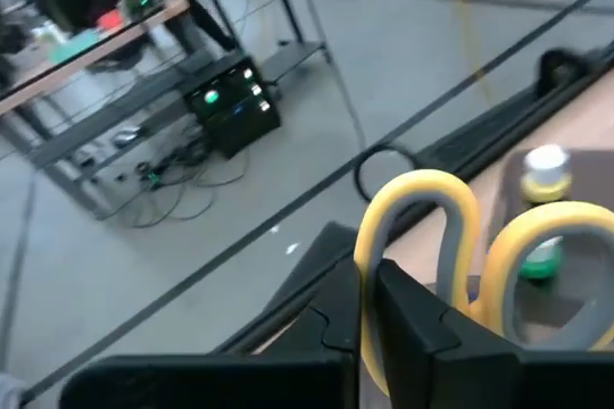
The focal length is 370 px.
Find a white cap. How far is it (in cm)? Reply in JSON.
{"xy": [547, 159], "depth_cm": 29.3}
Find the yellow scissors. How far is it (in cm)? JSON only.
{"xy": [562, 217], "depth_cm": 9.0}
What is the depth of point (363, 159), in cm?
156.5
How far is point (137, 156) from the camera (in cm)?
289.4
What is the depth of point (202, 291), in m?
1.650
